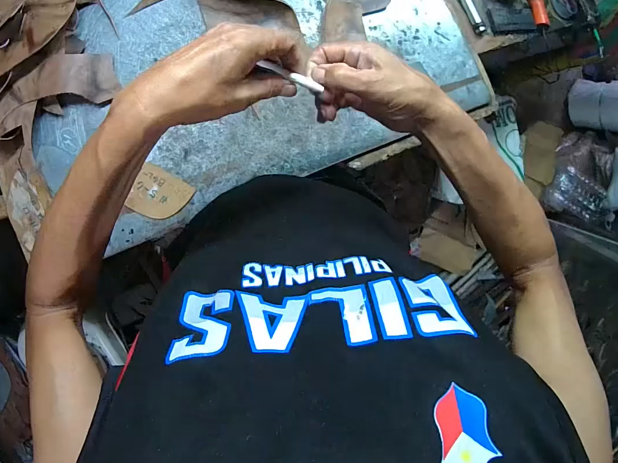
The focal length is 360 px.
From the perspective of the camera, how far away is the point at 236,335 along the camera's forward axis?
0.805ft

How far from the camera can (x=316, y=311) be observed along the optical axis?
0.873ft

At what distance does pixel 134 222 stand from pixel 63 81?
9.47 inches

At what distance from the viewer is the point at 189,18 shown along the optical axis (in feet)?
1.48

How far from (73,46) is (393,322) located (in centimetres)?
56.4

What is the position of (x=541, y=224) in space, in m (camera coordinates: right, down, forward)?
(0.250, 0.000, 0.325)

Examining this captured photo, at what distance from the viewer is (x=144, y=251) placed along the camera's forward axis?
50.7 centimetres

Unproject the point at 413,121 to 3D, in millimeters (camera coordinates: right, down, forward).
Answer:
(95, -96, 300)

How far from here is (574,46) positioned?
38.77 inches

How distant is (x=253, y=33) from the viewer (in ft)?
0.73

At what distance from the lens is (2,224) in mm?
435

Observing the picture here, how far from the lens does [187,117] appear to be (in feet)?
0.76

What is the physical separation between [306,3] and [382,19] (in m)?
0.13

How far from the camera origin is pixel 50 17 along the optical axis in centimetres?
34.4

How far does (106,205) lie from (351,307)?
0.21 m

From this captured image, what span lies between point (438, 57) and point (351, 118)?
201 mm

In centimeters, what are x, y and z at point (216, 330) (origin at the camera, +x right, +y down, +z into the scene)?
(-6.7, 7.5, 25.3)

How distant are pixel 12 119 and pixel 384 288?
53.7cm
